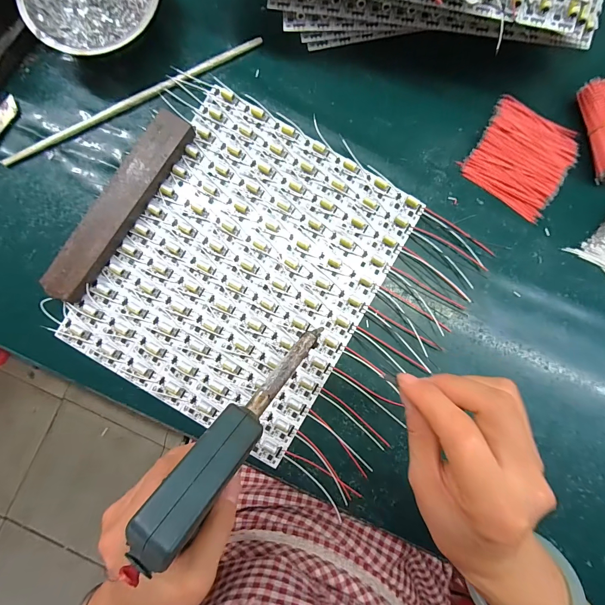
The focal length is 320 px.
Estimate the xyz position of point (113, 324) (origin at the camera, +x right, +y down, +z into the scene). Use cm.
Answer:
(-18.1, 2.1, 29.5)

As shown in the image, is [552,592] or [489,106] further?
[489,106]

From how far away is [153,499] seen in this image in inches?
6.13

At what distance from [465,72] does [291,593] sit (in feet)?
1.651

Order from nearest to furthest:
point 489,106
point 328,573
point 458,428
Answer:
point 458,428 < point 328,573 < point 489,106

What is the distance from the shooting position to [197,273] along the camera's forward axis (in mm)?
301

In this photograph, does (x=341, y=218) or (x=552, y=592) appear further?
(x=341, y=218)

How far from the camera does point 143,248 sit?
301 millimetres

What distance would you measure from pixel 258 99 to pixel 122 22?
15.3 cm

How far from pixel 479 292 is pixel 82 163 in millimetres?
406

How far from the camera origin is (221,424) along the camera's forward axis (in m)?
0.184

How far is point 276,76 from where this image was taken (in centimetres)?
32.0

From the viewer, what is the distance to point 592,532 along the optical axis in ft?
0.967

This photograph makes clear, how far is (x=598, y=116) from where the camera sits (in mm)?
305

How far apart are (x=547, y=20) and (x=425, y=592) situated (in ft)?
1.812

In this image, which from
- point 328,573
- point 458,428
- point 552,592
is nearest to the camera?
point 458,428

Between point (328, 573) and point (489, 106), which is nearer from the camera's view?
point (328, 573)

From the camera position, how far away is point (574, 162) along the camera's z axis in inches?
12.23

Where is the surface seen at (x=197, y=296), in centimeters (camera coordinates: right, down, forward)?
(-10.2, -0.5, 30.0)

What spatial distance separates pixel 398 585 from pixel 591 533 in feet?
0.602

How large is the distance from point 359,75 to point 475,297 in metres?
0.250

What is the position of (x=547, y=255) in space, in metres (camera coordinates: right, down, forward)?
(0.236, -0.045, 0.317)

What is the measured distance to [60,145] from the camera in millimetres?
309
